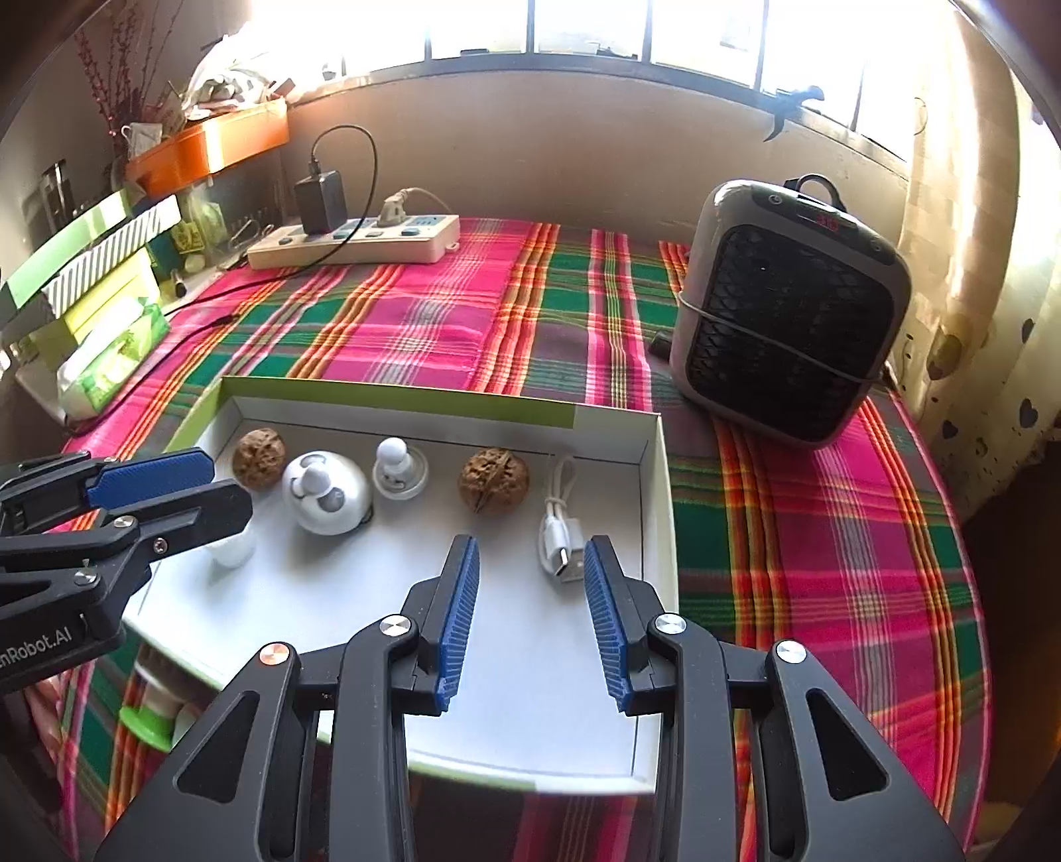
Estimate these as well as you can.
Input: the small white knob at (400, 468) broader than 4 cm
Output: no
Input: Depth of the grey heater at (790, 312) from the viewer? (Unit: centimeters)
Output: 15.4 cm
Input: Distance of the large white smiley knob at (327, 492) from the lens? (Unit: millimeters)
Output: 157 mm
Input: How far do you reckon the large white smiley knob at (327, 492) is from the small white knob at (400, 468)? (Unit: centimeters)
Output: 3.4 cm
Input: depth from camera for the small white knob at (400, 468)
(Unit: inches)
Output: 6.5 in
